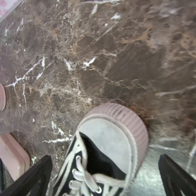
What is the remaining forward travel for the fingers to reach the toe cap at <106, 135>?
0.026 metres
